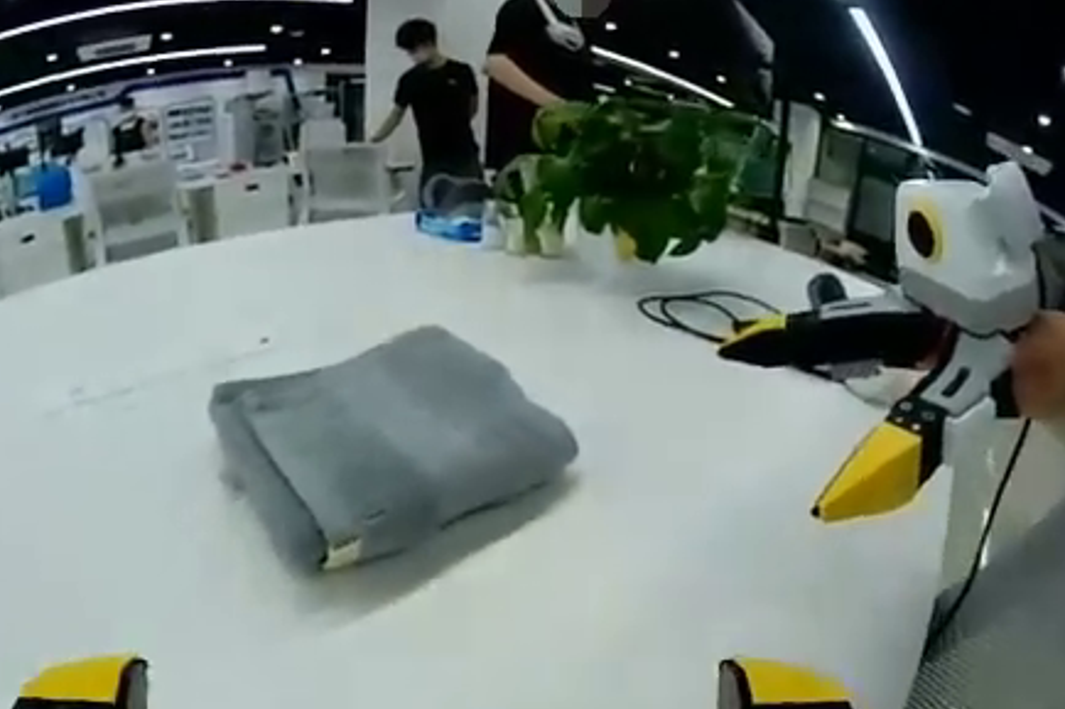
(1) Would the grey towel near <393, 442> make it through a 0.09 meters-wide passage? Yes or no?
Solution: No
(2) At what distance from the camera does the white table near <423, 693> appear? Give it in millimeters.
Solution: 202 millimeters
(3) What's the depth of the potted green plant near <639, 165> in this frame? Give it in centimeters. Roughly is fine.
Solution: 62 centimeters
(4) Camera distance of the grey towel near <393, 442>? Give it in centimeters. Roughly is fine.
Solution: 29 centimeters
